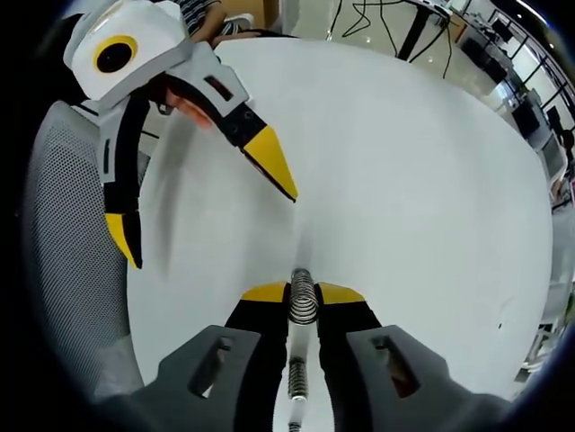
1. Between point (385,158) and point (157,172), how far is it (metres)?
0.262 metres
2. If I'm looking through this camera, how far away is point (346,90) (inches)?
8.5 inches
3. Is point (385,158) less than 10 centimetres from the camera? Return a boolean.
False
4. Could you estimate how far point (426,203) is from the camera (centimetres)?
17.8 centimetres
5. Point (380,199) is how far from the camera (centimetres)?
17.7 centimetres
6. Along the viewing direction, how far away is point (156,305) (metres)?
0.139 metres
